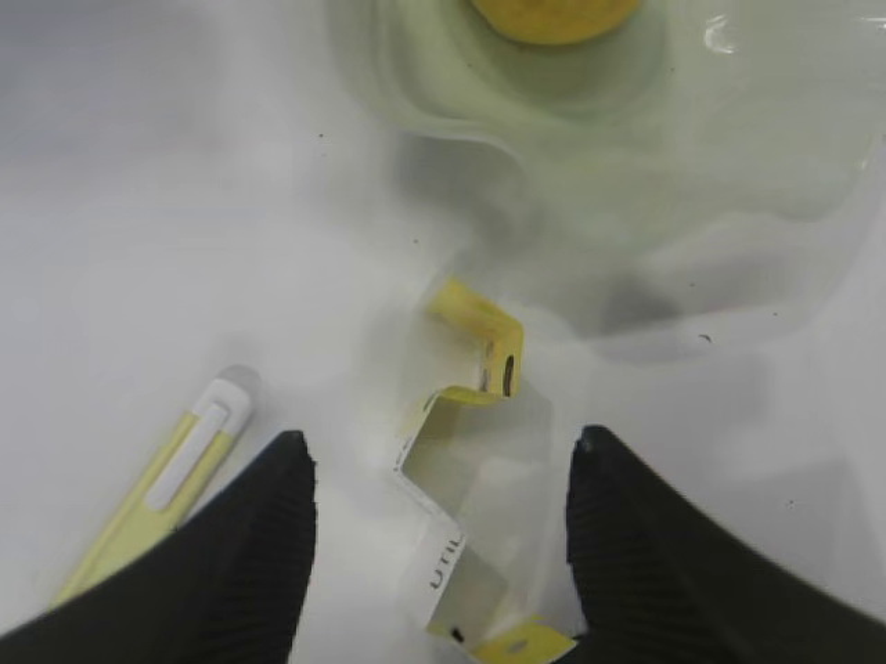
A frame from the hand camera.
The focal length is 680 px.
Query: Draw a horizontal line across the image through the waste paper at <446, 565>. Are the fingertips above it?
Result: yes
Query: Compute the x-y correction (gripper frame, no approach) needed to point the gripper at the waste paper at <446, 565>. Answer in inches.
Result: 0.1 to the right, 3.1 down
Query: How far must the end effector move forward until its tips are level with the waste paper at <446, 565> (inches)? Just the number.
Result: 2.0
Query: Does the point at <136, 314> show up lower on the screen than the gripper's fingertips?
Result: no
